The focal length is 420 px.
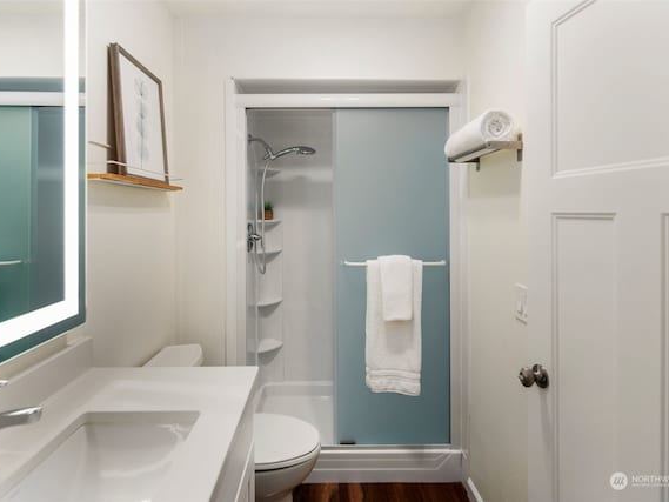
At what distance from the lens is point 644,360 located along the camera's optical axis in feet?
2.62

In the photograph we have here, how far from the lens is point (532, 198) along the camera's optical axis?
3.90 ft

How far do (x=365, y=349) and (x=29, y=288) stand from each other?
1661mm

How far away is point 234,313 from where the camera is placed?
7.08 feet

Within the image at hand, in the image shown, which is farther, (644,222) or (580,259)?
(580,259)

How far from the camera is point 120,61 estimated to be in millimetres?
1485

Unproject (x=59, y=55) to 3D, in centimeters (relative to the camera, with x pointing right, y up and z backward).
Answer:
(-67, 47, -99)

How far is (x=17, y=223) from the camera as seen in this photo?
84cm

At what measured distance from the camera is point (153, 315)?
184cm

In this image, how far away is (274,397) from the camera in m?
3.07

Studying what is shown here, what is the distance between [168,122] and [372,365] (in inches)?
62.1

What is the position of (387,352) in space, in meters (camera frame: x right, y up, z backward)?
(0.27, -0.52, -2.15)

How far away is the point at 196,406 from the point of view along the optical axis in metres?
1.03

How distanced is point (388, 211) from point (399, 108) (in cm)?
53

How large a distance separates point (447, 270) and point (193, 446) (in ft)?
5.43

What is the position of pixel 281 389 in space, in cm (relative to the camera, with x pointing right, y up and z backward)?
(-40, -103, -311)

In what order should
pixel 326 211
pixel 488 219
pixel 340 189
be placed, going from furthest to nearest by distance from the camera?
pixel 326 211 > pixel 340 189 > pixel 488 219

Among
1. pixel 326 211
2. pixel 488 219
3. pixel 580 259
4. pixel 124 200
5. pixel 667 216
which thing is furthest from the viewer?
pixel 326 211

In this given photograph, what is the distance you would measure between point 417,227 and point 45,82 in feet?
5.56

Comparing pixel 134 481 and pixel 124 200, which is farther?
pixel 124 200

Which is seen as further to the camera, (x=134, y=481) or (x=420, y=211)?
(x=420, y=211)

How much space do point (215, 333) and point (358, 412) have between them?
0.86m

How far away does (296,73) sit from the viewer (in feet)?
6.93
